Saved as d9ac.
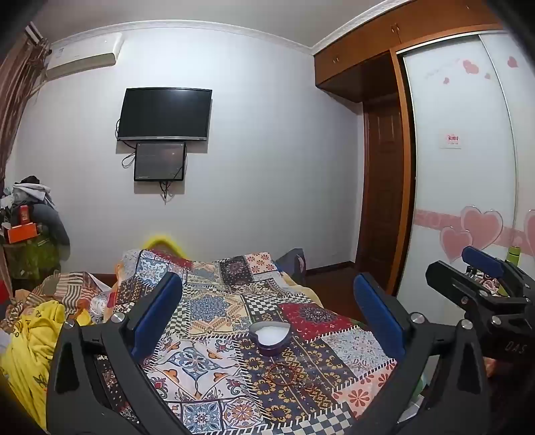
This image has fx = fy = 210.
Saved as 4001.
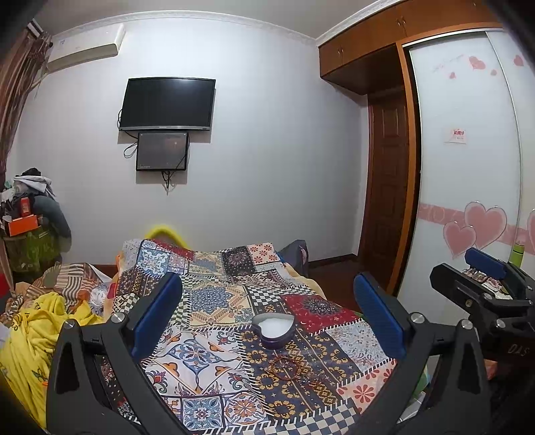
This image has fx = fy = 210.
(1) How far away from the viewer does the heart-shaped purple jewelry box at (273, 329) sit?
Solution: 1.3 ft.
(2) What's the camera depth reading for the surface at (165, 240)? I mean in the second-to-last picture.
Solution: 4.8 ft.
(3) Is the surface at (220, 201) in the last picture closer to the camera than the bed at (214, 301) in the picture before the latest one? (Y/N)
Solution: N.
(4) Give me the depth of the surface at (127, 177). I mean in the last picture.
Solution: 4.2 ft.
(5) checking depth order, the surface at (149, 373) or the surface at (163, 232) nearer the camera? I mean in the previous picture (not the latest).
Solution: The surface at (149, 373).
